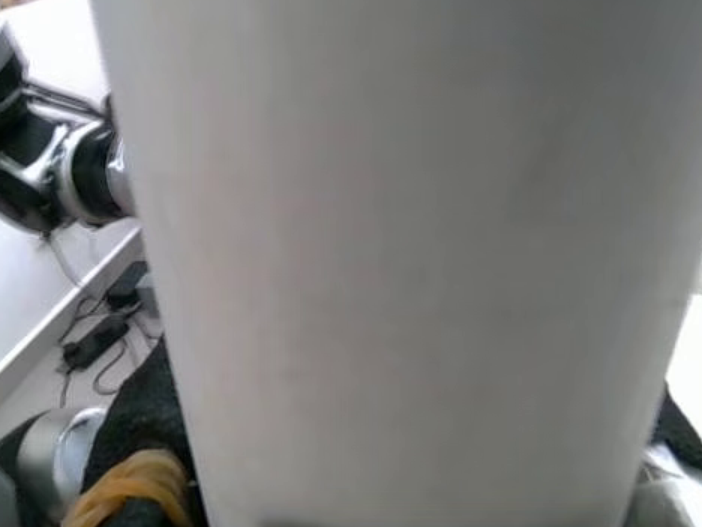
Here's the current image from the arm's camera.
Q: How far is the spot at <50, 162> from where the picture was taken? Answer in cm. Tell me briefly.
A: The distance from the camera to the spot at <50, 162> is 33.6 cm.
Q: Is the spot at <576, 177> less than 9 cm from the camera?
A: yes
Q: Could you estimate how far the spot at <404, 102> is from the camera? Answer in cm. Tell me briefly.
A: Seen from the camera, the spot at <404, 102> lies at a depth of 4.3 cm.
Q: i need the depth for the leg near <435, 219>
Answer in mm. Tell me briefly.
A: The leg near <435, 219> appears at a camera distance of 47 mm.
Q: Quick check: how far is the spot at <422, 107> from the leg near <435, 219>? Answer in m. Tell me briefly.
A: The 3D distance between the spot at <422, 107> and the leg near <435, 219> comes to 0.009 m.
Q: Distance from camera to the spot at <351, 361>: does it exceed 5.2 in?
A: no
